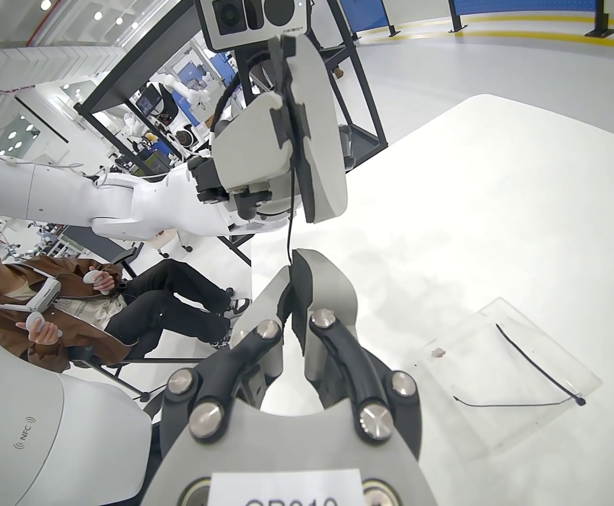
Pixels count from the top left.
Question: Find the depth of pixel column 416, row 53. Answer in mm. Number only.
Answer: 2152

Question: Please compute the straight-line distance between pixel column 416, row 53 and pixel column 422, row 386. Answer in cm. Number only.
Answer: 303.9

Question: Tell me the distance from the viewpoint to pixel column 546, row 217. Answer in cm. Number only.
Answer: 25.2

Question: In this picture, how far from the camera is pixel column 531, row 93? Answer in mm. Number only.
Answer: 1099

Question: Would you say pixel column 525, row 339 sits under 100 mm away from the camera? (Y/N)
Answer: N

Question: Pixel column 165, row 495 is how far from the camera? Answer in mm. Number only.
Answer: 47

